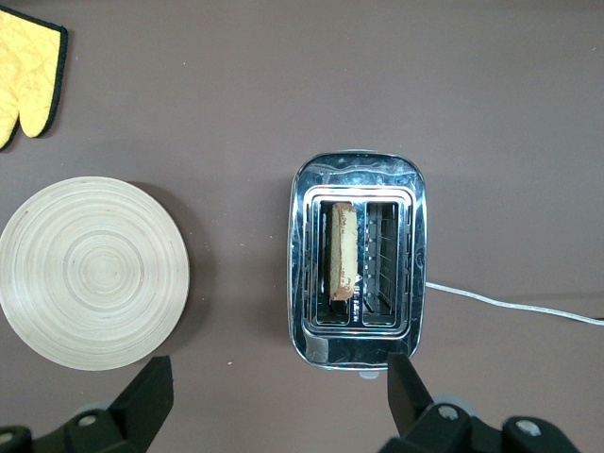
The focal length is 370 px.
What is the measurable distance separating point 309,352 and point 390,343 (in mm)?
93

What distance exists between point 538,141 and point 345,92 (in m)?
0.31

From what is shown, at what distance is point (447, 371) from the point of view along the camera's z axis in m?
0.59

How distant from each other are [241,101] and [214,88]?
4.8 centimetres

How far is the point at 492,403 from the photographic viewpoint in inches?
23.16

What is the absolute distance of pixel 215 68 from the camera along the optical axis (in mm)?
584

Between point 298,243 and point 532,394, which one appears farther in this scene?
point 532,394

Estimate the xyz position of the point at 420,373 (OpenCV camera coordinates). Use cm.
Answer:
(18.8, 23.6, 59.0)

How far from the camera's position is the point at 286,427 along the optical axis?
0.60 meters

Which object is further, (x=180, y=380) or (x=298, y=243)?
(x=180, y=380)

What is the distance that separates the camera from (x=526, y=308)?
581 mm

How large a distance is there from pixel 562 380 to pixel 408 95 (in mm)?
521

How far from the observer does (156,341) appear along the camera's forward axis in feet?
1.86

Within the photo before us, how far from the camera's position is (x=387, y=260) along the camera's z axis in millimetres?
463

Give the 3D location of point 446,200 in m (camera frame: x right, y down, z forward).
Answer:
(0.227, -0.044, 0.580)

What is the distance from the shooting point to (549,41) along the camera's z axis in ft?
1.86

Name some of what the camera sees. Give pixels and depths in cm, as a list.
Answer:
- toaster (324,345): 41.7 cm
- toast (343,250): 39.6 cm
